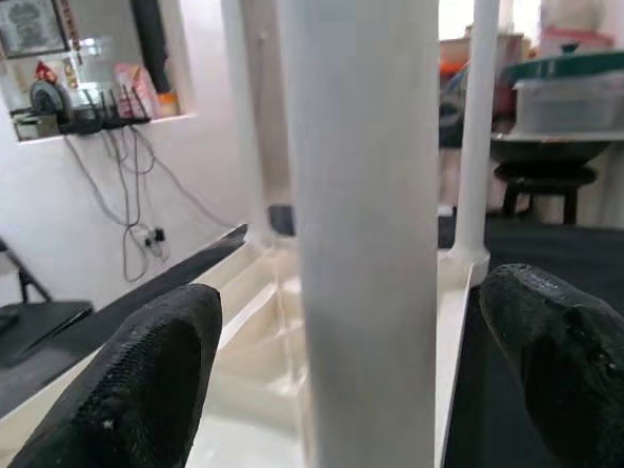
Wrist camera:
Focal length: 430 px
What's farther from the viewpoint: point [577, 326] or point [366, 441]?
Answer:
point [366, 441]
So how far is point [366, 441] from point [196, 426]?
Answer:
37 millimetres
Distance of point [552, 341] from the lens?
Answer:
73 millimetres
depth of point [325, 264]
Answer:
83 millimetres
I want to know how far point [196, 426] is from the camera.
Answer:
85 millimetres
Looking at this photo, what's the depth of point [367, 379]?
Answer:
89 millimetres
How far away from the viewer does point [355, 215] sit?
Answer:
78 millimetres
